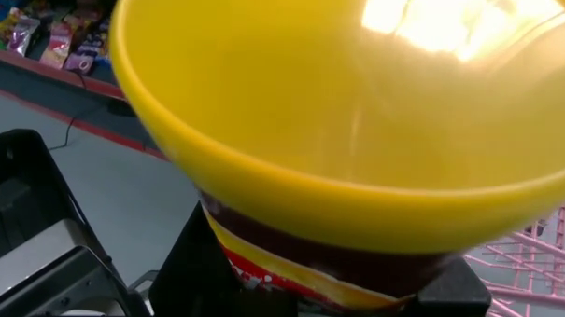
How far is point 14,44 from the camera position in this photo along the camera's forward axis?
1.018 meters

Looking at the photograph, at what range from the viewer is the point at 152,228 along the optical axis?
3.734 ft

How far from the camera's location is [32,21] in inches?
40.92

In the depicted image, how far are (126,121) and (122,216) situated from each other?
1.376 ft

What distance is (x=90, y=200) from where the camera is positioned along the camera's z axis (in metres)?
1.238

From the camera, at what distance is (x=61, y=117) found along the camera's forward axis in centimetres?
143.1

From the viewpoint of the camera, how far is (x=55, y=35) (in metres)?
0.980

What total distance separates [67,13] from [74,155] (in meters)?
0.609

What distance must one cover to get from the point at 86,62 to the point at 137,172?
48.1 cm

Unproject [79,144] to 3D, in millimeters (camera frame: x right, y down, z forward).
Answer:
(-921, -66, 1364)

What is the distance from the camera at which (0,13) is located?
109.8 centimetres

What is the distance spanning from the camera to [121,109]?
134.3 centimetres

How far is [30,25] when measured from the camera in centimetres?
103.5

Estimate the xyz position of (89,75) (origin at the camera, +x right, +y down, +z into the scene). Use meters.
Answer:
(-0.597, -0.256, 0.927)

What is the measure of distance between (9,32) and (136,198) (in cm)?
72.5

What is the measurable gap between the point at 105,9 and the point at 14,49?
332 millimetres

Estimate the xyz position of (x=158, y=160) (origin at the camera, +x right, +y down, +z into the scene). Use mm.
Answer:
(-518, 10, 1265)

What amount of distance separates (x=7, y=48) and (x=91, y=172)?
0.531m
